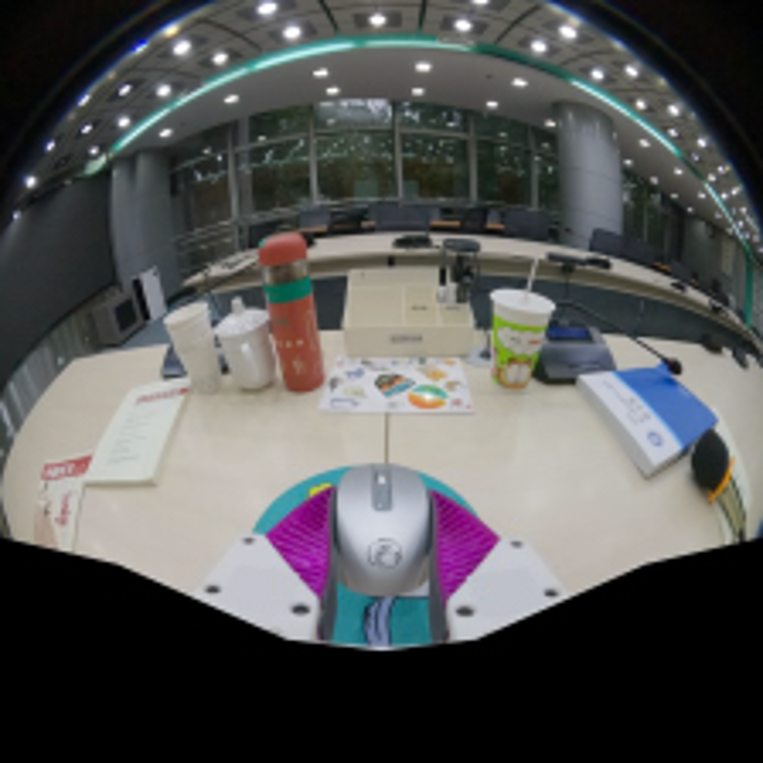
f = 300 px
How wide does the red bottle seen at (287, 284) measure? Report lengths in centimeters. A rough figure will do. 6 centimeters
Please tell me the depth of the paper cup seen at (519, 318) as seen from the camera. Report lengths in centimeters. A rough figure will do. 34 centimeters
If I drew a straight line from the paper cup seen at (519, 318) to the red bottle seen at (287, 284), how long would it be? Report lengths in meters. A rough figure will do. 0.30 meters
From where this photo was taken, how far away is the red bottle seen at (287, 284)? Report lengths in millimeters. 354 millimeters
